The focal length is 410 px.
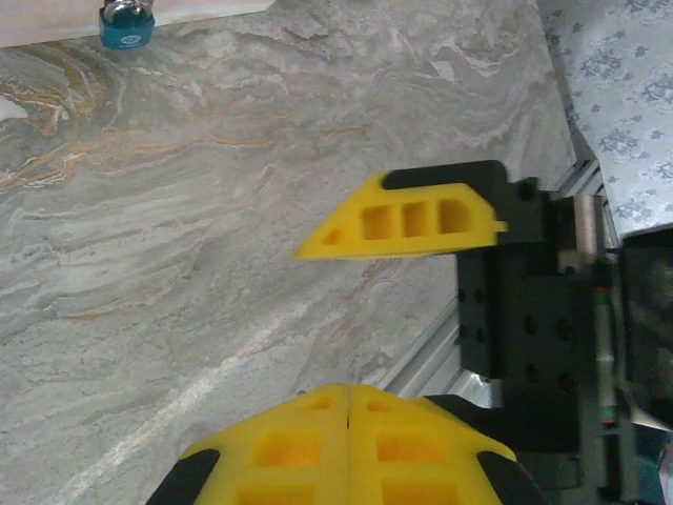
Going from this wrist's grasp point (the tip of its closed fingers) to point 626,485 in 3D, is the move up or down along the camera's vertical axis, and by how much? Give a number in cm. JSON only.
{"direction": "down", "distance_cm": 3.3}

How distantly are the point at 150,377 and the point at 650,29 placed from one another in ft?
2.21

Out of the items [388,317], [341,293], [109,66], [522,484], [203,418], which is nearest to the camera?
[522,484]

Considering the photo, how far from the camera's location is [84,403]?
0.738 ft

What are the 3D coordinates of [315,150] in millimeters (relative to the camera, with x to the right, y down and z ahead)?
(-20, -79, 318)

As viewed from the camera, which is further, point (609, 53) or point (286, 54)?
point (609, 53)

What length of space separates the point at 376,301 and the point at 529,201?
23.2cm

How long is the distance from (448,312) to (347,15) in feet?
0.94

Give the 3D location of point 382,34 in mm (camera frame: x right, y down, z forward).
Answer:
(36, -192, 360)

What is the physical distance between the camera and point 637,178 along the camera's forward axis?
613mm

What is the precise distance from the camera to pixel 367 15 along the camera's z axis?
0.35 meters

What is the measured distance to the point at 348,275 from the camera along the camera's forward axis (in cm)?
33.7

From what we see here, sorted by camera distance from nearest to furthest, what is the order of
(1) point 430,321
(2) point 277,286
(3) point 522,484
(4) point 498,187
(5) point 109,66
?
(3) point 522,484 → (4) point 498,187 → (5) point 109,66 → (2) point 277,286 → (1) point 430,321

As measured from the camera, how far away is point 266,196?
0.959 feet

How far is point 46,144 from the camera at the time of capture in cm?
21.4

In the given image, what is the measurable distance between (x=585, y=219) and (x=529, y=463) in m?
0.07

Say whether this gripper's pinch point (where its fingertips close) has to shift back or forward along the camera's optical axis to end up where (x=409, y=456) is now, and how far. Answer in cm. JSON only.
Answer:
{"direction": "back", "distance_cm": 2.0}

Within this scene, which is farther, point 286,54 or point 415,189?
point 286,54

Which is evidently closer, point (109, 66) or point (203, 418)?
point (109, 66)

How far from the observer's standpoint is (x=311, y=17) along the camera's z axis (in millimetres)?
315

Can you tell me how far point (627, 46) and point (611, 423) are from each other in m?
0.60

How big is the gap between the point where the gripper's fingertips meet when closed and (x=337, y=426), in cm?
2.2

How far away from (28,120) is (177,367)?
0.16 metres

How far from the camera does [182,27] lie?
256 mm

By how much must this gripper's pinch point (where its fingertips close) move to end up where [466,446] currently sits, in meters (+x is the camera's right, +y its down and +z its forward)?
(0.018, -0.004, -0.028)

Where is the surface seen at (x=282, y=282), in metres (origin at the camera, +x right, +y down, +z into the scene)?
(-0.043, 0.021, 0.300)

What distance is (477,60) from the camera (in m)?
0.45
